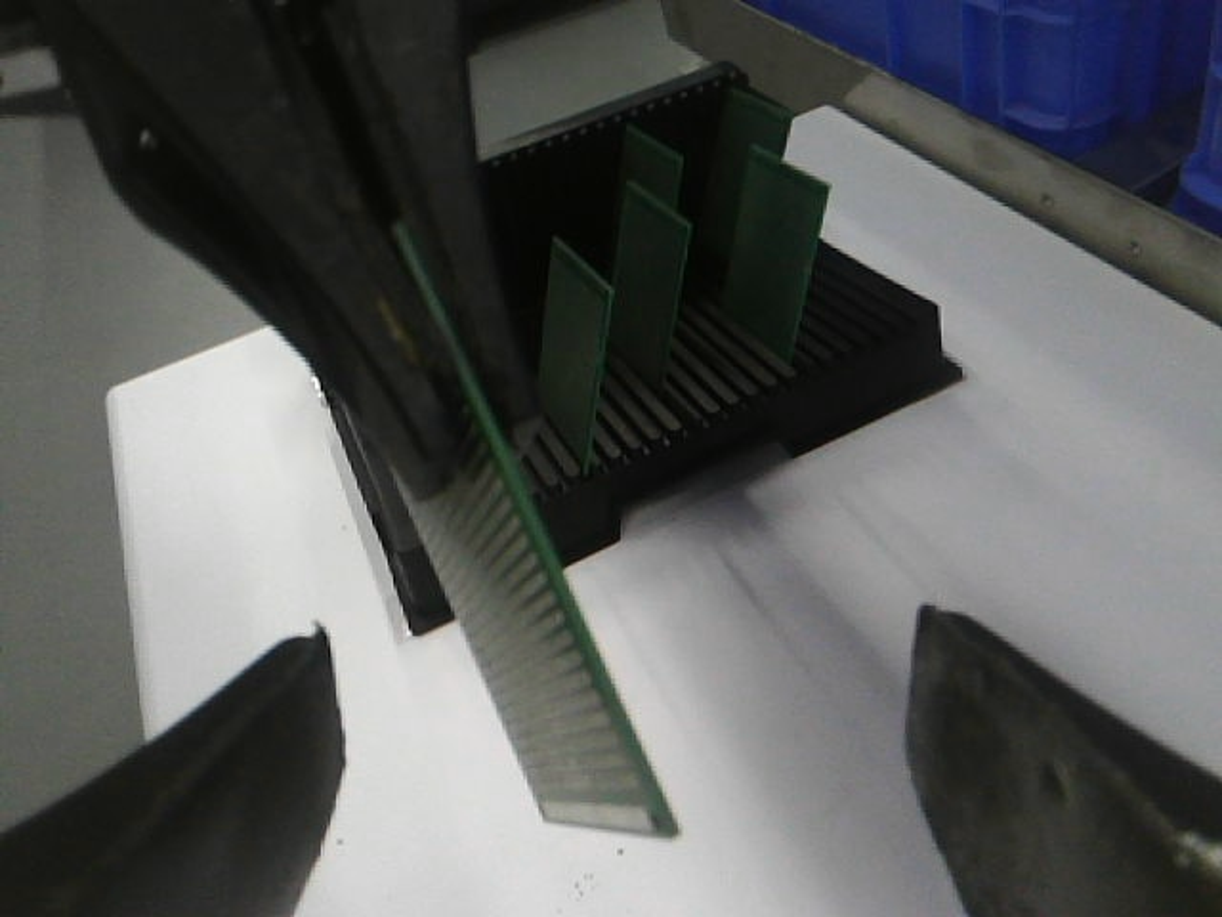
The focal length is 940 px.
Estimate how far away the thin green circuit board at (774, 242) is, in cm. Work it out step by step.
Real size ≈ 7.7 cm
Endpoints: (755, 336), (790, 167)
Apparent size = √((790 − 755)² + (336 − 167)²) = 173 px
Distance = focal length × real size / apparent size = 940 × 7.7 / 173 = 41.8 cm
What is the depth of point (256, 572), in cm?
41.7
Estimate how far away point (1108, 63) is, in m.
0.46
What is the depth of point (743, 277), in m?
0.43
